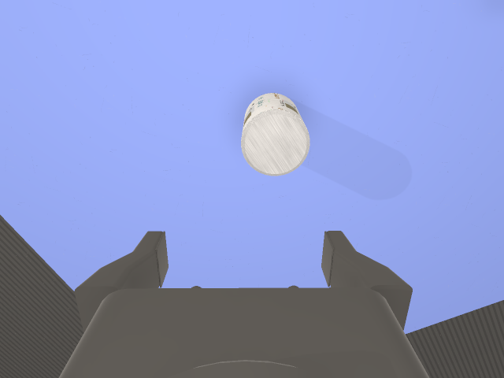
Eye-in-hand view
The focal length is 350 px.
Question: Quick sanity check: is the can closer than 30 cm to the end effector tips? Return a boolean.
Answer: true

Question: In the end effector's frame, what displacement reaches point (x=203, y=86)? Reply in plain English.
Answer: The arm brings its fingertips to point (x=203, y=86) by translating the gripper 5.4 cm to the left, 4.7 cm up and 31.8 cm forward.

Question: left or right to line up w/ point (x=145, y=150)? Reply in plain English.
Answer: Point (x=145, y=150) lies to the gripper's left.

